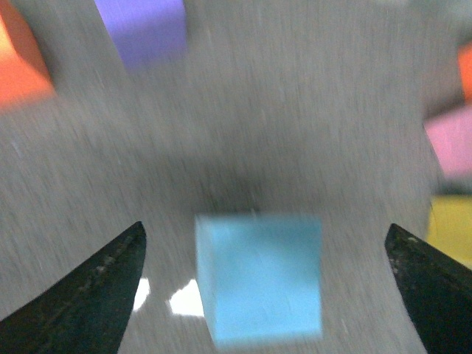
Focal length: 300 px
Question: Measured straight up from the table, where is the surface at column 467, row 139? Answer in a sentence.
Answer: Its height is 36 millimeters.

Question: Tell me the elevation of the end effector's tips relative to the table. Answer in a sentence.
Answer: The drop is 165 millimeters.

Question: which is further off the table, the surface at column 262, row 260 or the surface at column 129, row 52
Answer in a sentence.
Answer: The surface at column 262, row 260 is higher.

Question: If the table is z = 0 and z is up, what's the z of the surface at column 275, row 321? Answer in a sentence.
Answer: It's 121 millimeters up.

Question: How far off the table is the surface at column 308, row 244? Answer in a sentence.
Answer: Its height is 120 millimeters.

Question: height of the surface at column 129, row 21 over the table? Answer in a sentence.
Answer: It's 61 millimeters up.

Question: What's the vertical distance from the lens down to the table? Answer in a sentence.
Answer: It's 264 millimeters up.

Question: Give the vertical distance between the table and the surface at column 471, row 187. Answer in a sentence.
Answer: It's 0 millimeters up.

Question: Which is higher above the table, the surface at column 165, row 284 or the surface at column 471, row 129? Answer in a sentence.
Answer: It's the surface at column 471, row 129.

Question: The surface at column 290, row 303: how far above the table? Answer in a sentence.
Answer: Its height is 122 millimeters.

